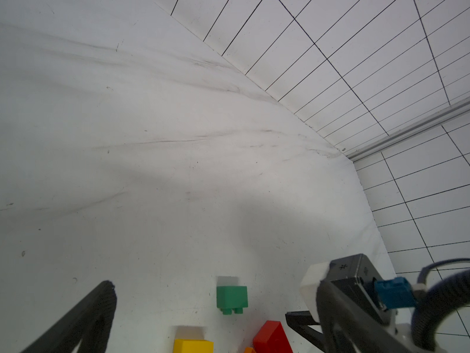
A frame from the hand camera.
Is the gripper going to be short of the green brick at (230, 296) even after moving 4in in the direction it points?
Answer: nope
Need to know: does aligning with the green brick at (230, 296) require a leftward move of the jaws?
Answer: nope
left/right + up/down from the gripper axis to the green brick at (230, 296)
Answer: right: 0.7in and down: 4.2in
